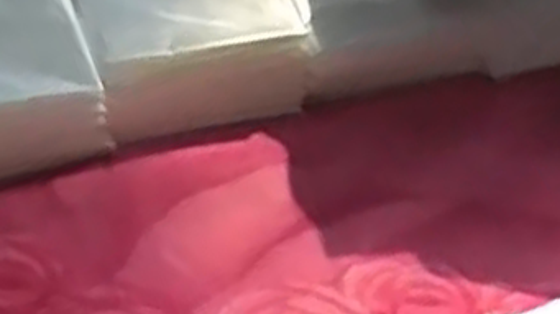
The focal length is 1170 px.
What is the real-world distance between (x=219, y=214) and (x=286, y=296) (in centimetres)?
4.7

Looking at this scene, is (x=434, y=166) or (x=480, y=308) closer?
(x=480, y=308)

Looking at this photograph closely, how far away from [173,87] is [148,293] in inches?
3.44

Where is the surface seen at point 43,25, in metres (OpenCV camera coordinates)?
(-0.094, -0.052, 0.472)

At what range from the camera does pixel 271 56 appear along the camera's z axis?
478mm

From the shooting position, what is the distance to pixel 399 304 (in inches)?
17.05

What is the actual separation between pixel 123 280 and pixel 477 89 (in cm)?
18.6

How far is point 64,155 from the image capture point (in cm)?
46.8

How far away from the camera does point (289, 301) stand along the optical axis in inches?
16.94

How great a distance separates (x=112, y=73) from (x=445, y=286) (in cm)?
15.4

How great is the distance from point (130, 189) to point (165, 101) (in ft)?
0.128

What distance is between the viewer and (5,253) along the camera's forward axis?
0.437 metres

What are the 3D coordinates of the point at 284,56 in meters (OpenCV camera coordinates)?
(0.002, -0.041, 0.480)

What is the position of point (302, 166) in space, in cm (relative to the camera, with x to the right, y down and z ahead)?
(0.9, 0.4, 47.9)

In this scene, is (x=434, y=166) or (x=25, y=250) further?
(x=434, y=166)

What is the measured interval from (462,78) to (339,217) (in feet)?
0.342

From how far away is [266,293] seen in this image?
1.419 feet

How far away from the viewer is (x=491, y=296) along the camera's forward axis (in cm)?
44.1

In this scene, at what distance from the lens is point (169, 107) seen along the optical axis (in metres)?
0.478

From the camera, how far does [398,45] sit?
0.504 meters
